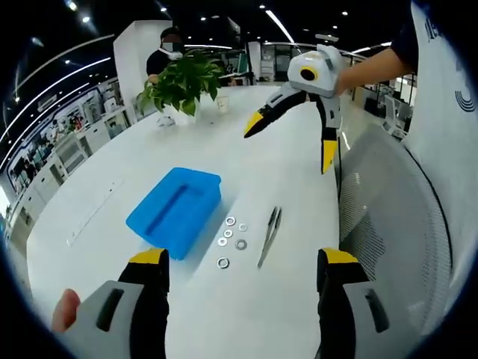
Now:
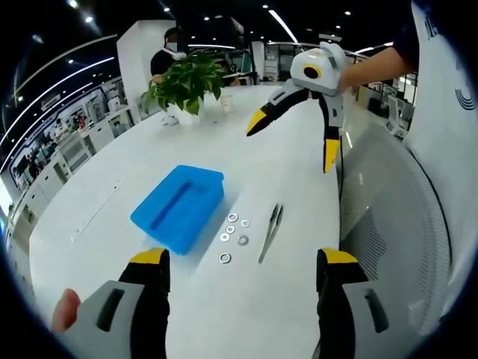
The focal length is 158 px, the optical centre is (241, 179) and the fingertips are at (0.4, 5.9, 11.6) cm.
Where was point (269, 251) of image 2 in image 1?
[268, 255]
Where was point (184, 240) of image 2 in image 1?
[181, 244]
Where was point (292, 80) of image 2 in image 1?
[289, 82]
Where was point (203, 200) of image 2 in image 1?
[200, 203]
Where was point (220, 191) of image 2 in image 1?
[217, 194]
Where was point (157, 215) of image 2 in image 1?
[153, 218]
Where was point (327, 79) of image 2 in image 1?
[324, 81]
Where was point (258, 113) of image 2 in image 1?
[255, 115]
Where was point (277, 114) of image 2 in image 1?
[274, 116]
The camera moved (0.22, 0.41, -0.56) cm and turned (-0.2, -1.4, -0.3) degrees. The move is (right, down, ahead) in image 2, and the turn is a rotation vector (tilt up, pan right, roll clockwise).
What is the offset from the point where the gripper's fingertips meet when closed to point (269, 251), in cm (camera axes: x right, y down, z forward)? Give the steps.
Same point in image 1: (268, 255)
Lens distortion: small
With the camera's turn undone = (268, 255) rotated by (0.2, 1.4, 0.3) degrees = (272, 255)
Shift in y = 255 - 251 = 4 px, too small to triangulate
Estimated depth ≈ 22.8 cm
Right of the camera ≈ 4.4 cm
Down from the camera ≈ 11.3 cm
Offset = (right, down, depth) - fingertips = (4.4, 11.3, 22.8) - (0.4, 5.9, 11.6) = (4.0, 5.4, 11.2) cm
If I closed now, would that point be between the fingertips? no
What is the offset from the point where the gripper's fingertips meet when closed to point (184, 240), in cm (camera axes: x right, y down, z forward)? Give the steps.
Same point in image 1: (181, 244)
Lens distortion: too large to triangulate
Estimated depth ≈ 21.8 cm
Right of the camera ≈ -8.8 cm
Down from the camera ≈ 9.3 cm
Offset = (right, down, depth) - fingertips = (-8.8, 9.3, 21.8) - (0.4, 5.9, 11.6) = (-9.2, 3.4, 10.2) cm
If I closed now, would that point be between the fingertips? no
